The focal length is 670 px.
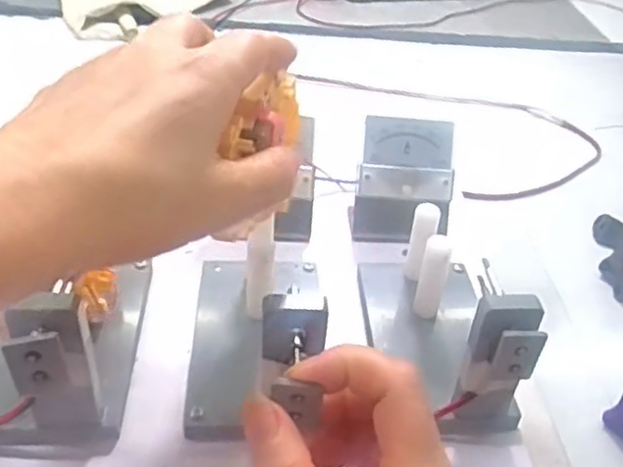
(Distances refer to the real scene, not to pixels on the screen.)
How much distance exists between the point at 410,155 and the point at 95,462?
0.26 meters

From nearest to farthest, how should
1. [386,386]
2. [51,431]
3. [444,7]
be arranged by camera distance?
[386,386], [51,431], [444,7]

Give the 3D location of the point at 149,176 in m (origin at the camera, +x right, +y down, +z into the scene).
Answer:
(-0.050, -0.018, 0.213)

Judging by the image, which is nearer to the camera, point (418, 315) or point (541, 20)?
point (418, 315)

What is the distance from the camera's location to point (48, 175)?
19.1 cm

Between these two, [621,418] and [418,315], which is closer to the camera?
[418,315]

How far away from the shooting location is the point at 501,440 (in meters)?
0.33

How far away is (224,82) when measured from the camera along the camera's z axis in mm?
243

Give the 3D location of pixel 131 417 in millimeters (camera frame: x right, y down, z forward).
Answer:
(-86, 89, 331)

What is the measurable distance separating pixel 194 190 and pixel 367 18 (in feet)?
2.73

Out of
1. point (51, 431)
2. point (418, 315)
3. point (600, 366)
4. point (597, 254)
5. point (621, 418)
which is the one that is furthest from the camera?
point (597, 254)

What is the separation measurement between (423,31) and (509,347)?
78.0 centimetres

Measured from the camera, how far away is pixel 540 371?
46.7 cm

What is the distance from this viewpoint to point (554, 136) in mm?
729

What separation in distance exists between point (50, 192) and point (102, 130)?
27 millimetres

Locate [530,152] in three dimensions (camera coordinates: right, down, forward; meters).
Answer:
(0.234, -0.087, 0.699)

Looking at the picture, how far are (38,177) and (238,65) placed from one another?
0.09m

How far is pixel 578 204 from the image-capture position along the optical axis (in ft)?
2.07

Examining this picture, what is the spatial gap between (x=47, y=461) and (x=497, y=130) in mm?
565

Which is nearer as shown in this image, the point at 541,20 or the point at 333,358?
the point at 333,358

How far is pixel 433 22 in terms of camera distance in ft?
3.26

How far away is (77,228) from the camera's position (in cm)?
19.9

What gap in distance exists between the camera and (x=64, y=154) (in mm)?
198
